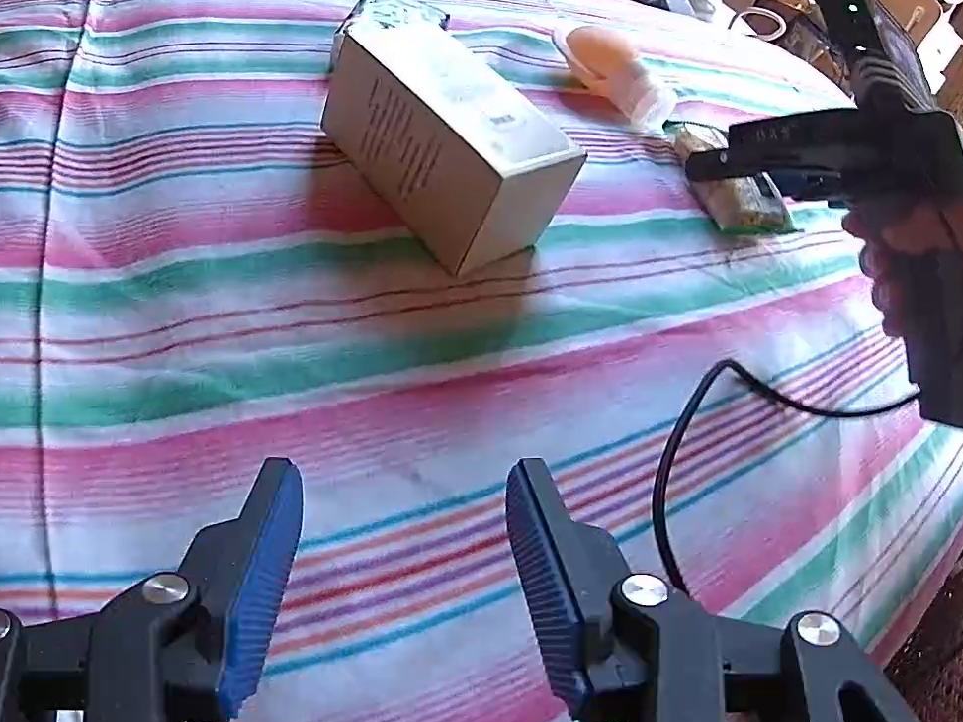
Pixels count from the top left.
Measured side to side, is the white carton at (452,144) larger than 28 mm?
yep
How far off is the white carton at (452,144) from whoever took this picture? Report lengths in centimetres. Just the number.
20.6
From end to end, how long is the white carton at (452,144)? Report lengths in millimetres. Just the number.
110
